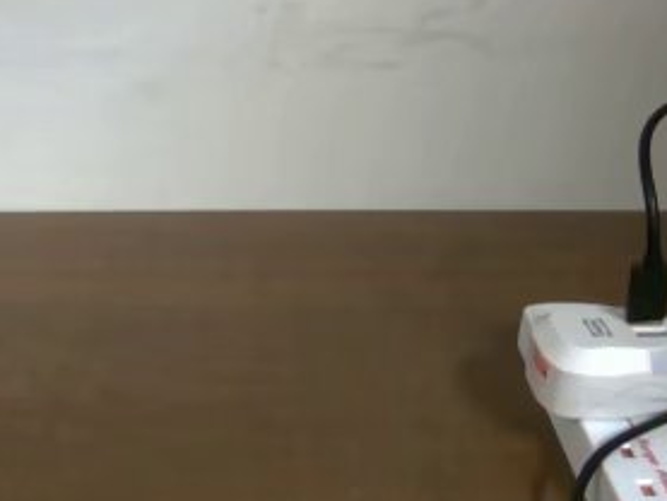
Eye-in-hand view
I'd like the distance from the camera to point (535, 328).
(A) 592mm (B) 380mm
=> B
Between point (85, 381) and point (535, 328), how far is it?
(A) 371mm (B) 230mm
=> B
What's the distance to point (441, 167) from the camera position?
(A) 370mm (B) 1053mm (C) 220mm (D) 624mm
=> D
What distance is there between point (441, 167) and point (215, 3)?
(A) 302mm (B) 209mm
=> B
